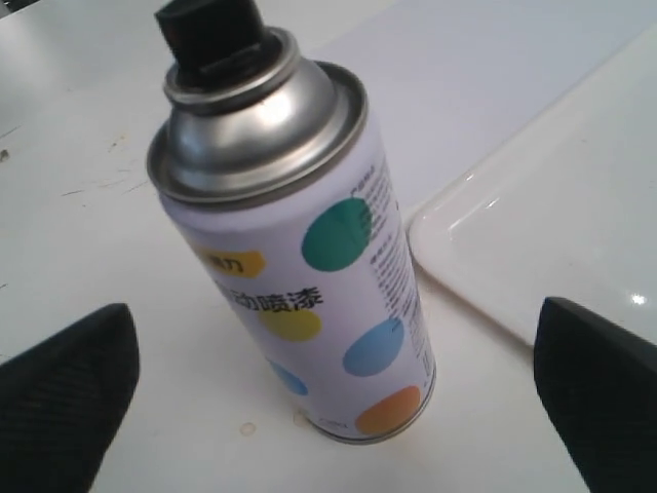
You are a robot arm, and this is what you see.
So how far away from us is the can at (307, 277) in this picture? Not visible? Then just say "None".
Answer: 127 mm, roughly.
